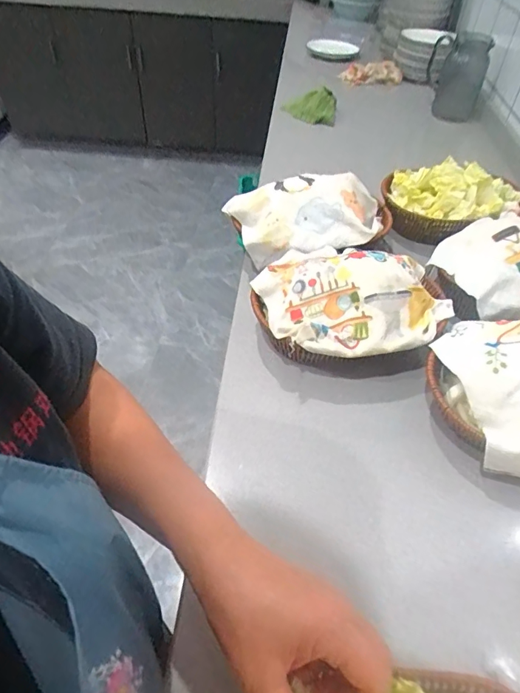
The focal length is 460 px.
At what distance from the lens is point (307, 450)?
1.581 feet

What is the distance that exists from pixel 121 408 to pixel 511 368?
1.172ft

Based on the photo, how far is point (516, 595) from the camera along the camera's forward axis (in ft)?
1.252

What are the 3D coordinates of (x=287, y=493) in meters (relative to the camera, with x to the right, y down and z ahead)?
(0.027, 0.142, 0.447)

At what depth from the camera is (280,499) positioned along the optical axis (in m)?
0.441

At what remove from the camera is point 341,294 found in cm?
49.9

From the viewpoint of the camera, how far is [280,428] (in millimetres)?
502

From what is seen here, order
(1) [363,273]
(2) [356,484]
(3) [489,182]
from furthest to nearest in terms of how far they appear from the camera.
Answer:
1. (3) [489,182]
2. (1) [363,273]
3. (2) [356,484]

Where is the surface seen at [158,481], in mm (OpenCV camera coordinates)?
(-64, 86, 293)

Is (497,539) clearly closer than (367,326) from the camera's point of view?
Yes

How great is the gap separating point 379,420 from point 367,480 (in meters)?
0.071

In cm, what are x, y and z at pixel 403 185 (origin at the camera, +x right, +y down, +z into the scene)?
(23.6, -26.6, 76.1)

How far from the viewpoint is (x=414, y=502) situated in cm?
44.6

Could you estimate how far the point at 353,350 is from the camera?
481 mm

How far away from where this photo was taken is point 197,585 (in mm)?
262

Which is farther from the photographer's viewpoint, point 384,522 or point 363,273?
point 363,273

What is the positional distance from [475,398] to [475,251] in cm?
25.6

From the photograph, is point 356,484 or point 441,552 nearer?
point 441,552

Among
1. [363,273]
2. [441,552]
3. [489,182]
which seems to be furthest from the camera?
[489,182]

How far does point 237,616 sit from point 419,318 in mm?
388

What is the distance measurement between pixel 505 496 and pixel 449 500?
56 mm

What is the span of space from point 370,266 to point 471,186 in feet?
1.071

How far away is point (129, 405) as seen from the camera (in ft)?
1.101
